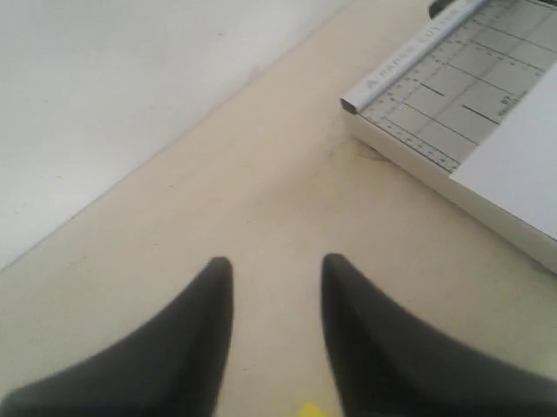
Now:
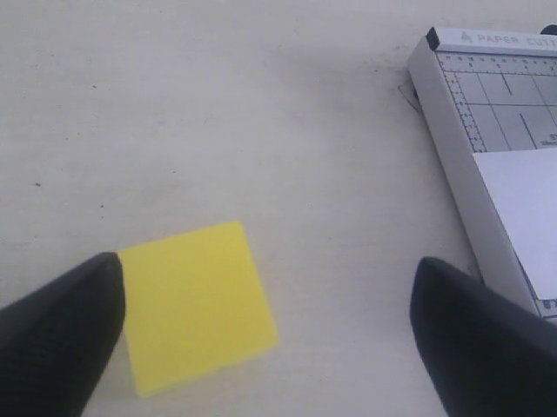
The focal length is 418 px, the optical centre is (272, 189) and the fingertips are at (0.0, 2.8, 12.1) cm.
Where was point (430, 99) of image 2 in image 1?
[385, 148]
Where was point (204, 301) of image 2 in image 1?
out of view
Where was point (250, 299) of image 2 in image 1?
out of view
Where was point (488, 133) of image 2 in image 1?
[449, 145]
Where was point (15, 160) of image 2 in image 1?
out of view
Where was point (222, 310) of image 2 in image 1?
out of view
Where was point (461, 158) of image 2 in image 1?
[446, 183]
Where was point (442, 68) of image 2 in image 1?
[373, 122]
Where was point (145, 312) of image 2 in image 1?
out of view
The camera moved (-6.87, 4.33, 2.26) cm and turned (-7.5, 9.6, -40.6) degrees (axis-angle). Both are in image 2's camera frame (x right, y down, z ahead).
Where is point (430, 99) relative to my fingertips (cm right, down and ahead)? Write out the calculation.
In image 1: (385, 148)
Lens distortion: small
Corrected for the turn = (385, 148) rotated by (7.5, -9.6, 40.6) degrees = (336, 157)
Disparity in x = 336 - 430 = -94 px
Pixels from centre = 336 - 272 = 64 px
Depth = (focal length * move right - pixels from centre * move ahead) / disparity = (418 * (-6.87) - 64 * 2.26) / (-94) = (-2871.66 - 144.64) / (-94) = -3016.3 / (-94) = 32.1 cm
Right of the camera = (x - centre x) * depth / focal length = (430 - 272) * 32.1 / 418 = 12.1 cm
Down from the camera = (y - centre y) * depth / focal length = (99 - 189) * 32.1 / 418 = -6.9 cm
From the fingertips = (right, down, depth) - fingertips = (12.1, -6.9, 32.1) - (0.0, 2.8, 12.1) = (12.1, -9.7, 20.0) cm
Would the fingertips close on that exact spot? no
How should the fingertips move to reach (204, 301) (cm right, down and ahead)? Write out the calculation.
In image 1: out of view, so can't triangulate
Depth by eye: about 18.4 cm
Right of the camera = (x - centre x) * depth / focal length = (204 - 272) * 18.4 / 418 = -3.0 cm
Down from the camera = (y - centre y) * depth / focal length = (301 - 189) * 18.4 / 418 = 4.9 cm
From the fingertips = (right, down, depth) - fingertips = (-3.0, 4.9, 18.4) - (0.0, 2.8, 12.1) = (-3.0, 2.1, 6.3) cm
Would the fingertips close on that exact spot? no
